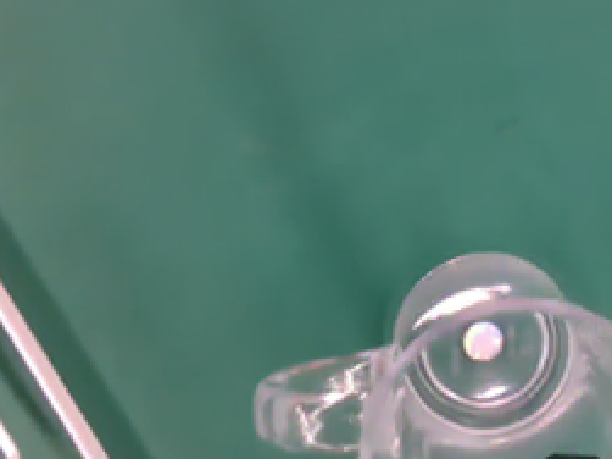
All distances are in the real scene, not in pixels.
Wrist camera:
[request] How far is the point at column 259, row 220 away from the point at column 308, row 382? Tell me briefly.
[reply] Approximately 6.7 cm.
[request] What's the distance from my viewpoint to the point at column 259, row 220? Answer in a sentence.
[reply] It's 43.4 cm away.
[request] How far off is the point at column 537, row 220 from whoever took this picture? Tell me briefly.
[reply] 42.6 cm from the camera.
